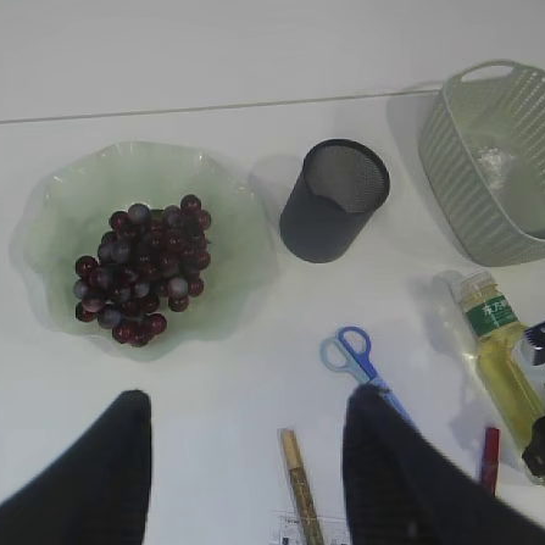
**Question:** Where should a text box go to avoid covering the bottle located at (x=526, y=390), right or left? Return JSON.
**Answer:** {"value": "left"}

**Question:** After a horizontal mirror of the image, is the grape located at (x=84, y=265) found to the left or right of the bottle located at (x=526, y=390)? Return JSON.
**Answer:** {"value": "right"}

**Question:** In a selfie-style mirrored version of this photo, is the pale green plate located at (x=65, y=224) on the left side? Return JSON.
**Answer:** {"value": "no"}

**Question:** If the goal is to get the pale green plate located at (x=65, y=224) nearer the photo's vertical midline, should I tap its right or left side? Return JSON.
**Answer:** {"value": "left"}

